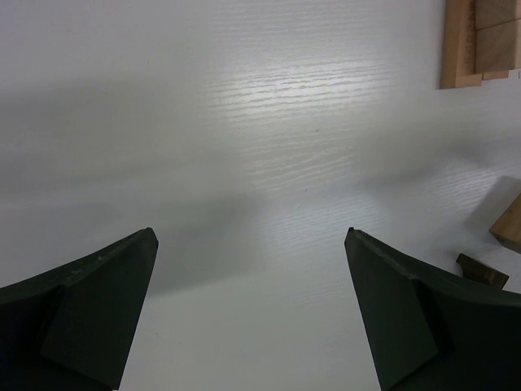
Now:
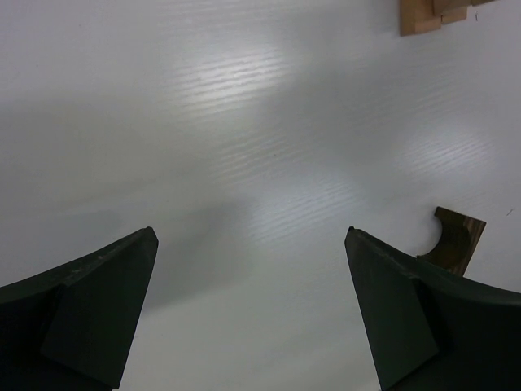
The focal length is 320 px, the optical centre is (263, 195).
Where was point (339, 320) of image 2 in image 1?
[349, 352]
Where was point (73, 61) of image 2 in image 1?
[139, 91]
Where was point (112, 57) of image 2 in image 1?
[172, 90]
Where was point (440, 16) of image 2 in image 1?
[482, 74]
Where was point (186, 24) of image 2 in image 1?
[241, 66]
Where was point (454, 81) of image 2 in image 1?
[489, 135]
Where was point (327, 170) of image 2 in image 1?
[354, 208]
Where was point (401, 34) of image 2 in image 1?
[440, 87]
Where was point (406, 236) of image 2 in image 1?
hidden
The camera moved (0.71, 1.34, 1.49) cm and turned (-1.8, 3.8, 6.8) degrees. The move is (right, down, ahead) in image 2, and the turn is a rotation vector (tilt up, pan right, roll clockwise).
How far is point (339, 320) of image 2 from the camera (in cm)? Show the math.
Match in image 1: (349, 352)
Lens distortion: small
Without the rotation = (349, 352) rotated by (1.8, -3.8, -6.8) degrees = (342, 328)
Parallax in y = 328 - 320 = 8 px, too small to triangulate
Estimated depth ≈ 28.8 cm
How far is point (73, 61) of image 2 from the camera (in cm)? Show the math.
Match in image 1: (139, 91)
Lens distortion: small
Without the rotation = (139, 91) rotated by (1.8, -3.8, -6.8) degrees = (100, 94)
Parallax in y = 94 - 61 = 33 px
Pixels from centre = 94 - 195 = -101 px
Depth = (focal length · move down - pixels from centre · move ahead) / parallax = (320 · 1.34 - (-101) · 1.49) / 33 = (428.8 - (-150.49)) / 33 = 579.29 / 33 = 17.6 cm
